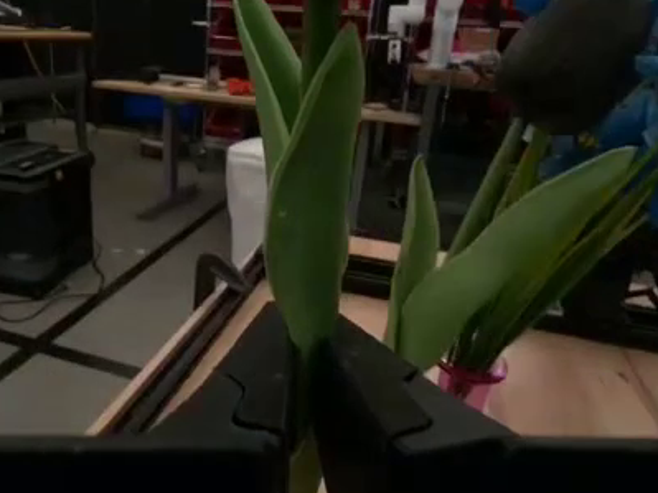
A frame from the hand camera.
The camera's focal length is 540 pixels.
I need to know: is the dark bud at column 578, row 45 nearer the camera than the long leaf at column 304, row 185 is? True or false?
False.

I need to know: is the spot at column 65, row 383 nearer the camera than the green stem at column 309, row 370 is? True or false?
False.

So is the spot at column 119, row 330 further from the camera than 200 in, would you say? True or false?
False.

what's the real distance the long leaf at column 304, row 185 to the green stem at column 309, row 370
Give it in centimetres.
approx 3 cm

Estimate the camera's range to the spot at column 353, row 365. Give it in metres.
Looks like 0.08 m.

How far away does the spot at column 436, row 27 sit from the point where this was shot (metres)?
That's 2.34 m.

